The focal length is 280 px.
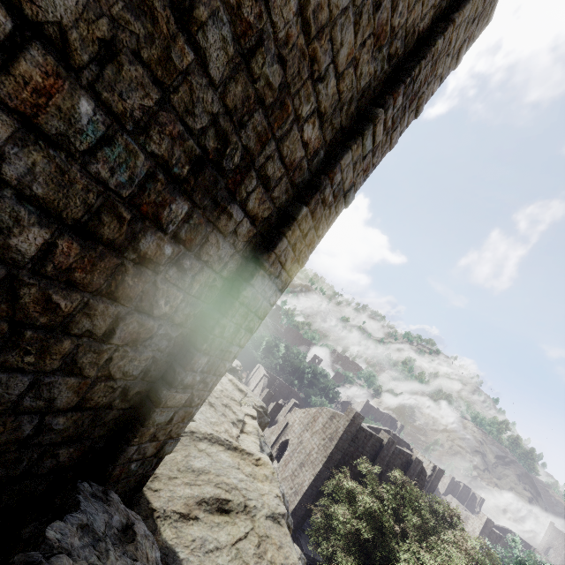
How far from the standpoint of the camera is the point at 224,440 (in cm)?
793

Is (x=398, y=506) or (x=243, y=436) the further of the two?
(x=398, y=506)

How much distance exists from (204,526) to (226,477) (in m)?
1.31

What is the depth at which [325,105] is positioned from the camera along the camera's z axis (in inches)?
169

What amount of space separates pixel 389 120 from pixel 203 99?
4.20m

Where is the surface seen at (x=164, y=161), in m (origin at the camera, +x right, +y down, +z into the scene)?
(-1.16, -1.20, 2.79)

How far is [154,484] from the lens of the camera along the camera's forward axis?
5.42m

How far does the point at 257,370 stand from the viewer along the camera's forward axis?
55.1 m

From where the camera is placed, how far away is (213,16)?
2.48 meters

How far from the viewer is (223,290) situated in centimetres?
459

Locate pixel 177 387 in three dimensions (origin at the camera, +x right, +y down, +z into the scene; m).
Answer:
(-1.64, 1.65, 4.43)

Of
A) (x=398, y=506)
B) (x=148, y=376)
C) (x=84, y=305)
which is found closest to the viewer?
(x=84, y=305)

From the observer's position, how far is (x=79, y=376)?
3.24m

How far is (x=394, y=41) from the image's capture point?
4738mm

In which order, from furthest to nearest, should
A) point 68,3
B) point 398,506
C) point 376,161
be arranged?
point 398,506, point 376,161, point 68,3

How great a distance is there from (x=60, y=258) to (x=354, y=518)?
21195mm

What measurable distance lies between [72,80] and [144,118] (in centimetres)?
55

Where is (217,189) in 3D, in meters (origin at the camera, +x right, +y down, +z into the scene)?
(-0.80, -1.15, 3.48)

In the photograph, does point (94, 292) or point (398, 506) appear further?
point (398, 506)

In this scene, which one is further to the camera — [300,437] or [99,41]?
[300,437]

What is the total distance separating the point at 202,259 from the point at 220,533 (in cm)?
535

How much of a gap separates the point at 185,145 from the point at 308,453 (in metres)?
33.5

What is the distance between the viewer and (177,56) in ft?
7.96
